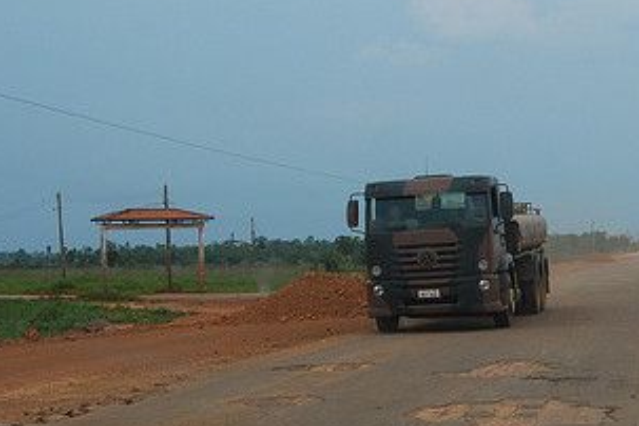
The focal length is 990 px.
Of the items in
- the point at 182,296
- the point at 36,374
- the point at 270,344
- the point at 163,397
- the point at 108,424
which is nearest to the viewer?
the point at 108,424

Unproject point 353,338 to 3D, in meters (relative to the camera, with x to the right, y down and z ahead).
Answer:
(0.60, 2.21, 17.49)

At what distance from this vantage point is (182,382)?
39.6 feet

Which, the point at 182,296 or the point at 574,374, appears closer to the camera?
the point at 574,374

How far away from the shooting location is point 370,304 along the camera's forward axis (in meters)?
18.3

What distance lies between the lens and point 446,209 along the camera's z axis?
17.8 metres

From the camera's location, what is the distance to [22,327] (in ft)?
76.4

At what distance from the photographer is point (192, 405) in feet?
32.3

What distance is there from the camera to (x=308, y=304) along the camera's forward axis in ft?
80.9

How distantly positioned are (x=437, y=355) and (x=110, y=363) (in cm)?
479

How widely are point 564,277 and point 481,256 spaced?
29.0 metres

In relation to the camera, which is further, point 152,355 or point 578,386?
point 152,355

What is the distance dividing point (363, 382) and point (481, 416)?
271 cm

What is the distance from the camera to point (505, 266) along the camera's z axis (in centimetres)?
1803

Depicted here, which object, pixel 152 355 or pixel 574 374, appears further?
pixel 152 355

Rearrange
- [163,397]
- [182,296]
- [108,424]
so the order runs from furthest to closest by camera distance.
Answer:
[182,296] → [163,397] → [108,424]

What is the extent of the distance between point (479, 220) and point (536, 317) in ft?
12.8

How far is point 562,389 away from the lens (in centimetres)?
980

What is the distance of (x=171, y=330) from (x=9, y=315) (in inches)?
297

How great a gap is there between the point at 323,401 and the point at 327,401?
0.14 ft

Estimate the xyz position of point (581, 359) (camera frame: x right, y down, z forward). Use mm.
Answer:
(3295, 1857, 12216)

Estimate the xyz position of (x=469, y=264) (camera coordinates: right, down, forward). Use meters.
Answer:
(2.66, 0.92, 17.51)

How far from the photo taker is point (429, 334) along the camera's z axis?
57.3 ft
